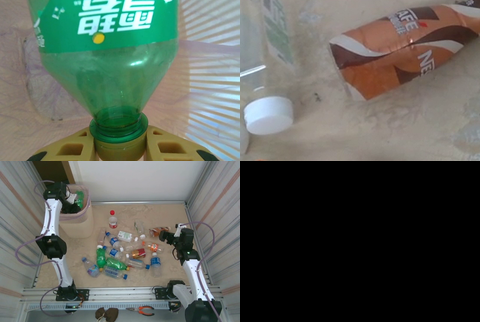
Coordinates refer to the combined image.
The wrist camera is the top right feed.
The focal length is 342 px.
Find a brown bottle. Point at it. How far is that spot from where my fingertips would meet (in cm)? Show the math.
Where the fingertips would meet: pixel (372, 157), depth: about 9.4 cm
Brown bottle: pixel (415, 40), depth: about 26.8 cm
Forward = object depth - fingertip depth = 26.8 - 9.4 = 17.4 cm
Right of the fingertips: about 3.5 cm
Down from the fingertips: about -2.9 cm
Straight-line distance = sqrt(forward^2 + right^2 + down^2) = sqrt(17.4^2 + 3.5^2 + (-2.9)^2) = 18.0 cm
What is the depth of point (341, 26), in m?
0.363
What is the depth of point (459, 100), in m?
0.289
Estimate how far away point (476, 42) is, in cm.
31.1
